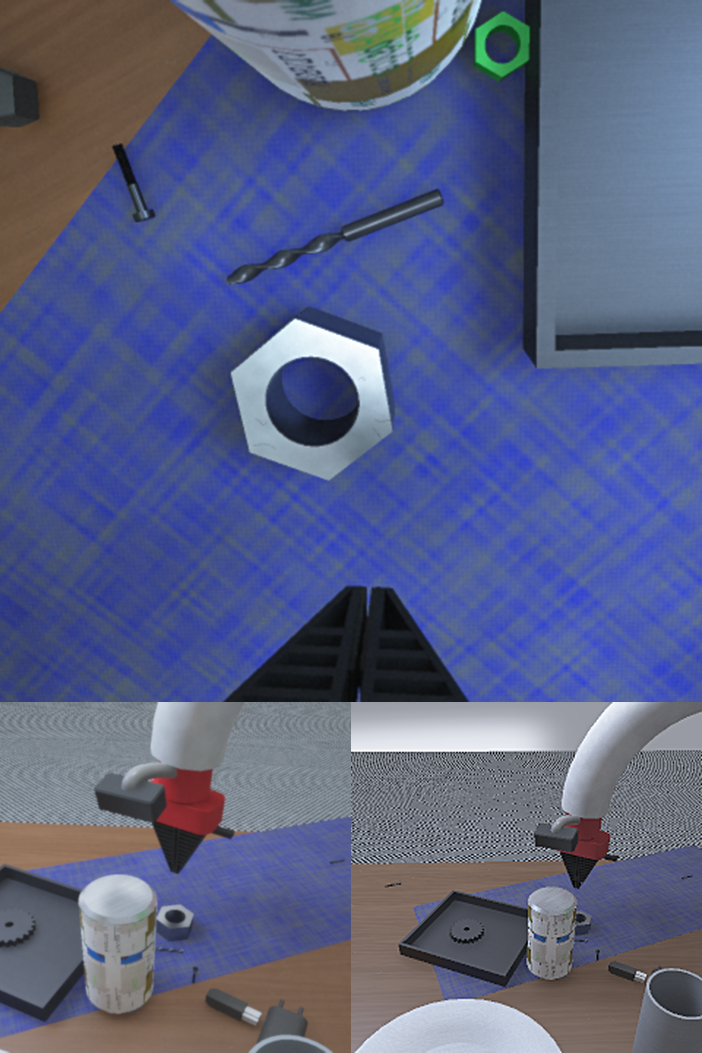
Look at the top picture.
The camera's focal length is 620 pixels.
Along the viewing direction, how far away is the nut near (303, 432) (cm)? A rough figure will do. ~17 cm.
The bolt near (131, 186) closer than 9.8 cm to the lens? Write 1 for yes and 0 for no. 0
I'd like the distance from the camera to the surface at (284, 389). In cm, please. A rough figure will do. ~18 cm.
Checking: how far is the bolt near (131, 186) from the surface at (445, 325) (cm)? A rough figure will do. ~9 cm.
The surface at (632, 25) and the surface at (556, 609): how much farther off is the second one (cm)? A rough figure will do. ~4 cm.
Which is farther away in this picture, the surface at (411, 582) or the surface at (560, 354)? The surface at (411, 582).
